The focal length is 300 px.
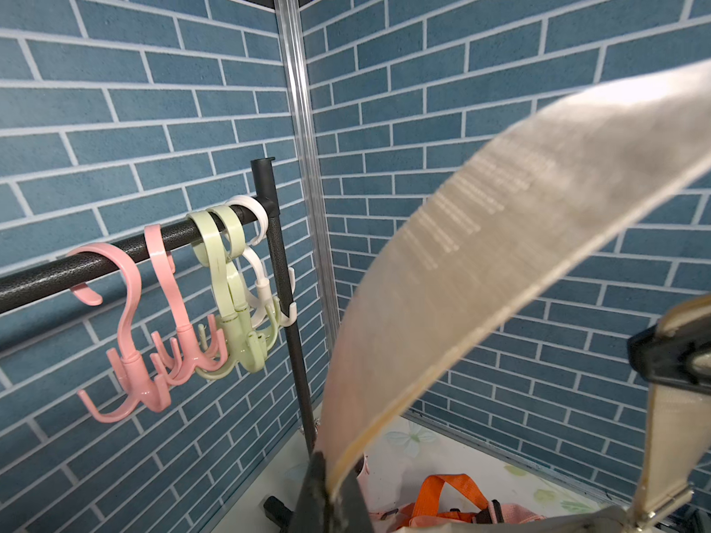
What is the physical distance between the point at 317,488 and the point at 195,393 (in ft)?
1.813

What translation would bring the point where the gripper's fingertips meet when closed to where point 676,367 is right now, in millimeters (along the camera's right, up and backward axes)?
(149, 14, -51)

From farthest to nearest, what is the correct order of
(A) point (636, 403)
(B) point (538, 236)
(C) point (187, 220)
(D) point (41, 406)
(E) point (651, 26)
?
(A) point (636, 403) → (E) point (651, 26) → (D) point (41, 406) → (C) point (187, 220) → (B) point (538, 236)

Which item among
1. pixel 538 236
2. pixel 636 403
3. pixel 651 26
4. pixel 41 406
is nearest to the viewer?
pixel 538 236

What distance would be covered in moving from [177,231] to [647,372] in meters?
0.277

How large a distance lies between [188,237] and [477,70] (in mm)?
470

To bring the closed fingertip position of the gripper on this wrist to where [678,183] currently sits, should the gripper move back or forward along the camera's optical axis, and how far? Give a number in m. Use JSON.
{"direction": "back", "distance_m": 0.038}

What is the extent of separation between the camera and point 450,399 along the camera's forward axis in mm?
720

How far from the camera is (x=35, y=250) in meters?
0.317

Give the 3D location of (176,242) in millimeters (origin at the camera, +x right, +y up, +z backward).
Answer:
(-129, 15, -205)

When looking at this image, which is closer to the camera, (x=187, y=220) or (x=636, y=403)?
(x=187, y=220)

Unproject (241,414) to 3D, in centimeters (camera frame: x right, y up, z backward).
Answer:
(-25.0, -30.3, -61.3)

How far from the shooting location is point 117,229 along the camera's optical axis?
38.5 centimetres

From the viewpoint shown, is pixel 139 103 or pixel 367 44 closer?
pixel 139 103

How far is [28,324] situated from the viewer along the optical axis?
0.317m

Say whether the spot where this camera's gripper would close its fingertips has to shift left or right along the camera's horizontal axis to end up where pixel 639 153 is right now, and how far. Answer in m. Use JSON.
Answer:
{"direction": "right", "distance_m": 0.060}

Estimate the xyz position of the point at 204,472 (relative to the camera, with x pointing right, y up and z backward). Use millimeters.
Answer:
(-302, -385, -549)

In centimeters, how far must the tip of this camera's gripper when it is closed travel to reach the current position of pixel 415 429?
71.8

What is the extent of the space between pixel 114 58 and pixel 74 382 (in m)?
0.396

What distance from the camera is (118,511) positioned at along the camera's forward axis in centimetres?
41.6

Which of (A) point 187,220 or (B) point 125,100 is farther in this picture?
(B) point 125,100

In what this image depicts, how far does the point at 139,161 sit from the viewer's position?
0.400 m

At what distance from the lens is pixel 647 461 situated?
0.522 ft

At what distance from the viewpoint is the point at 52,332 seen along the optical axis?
1.100ft

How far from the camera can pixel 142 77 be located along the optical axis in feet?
1.295

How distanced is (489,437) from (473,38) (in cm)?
73.3

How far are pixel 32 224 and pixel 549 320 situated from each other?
29.72 inches
